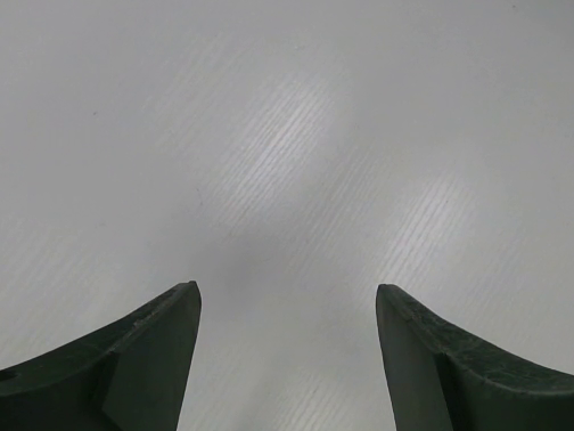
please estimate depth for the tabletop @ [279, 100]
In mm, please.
around 299mm
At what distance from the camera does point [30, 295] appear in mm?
around 254mm
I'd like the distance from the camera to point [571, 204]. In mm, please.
around 327mm
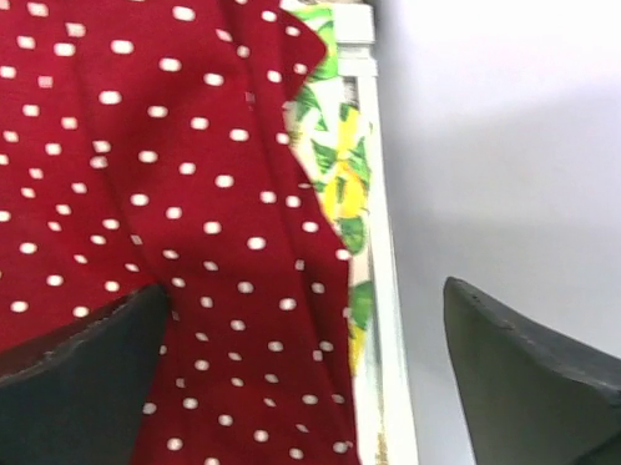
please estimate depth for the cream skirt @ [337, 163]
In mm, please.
around 196mm
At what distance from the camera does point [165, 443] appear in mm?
around 151mm
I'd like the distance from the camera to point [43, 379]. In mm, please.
around 85mm
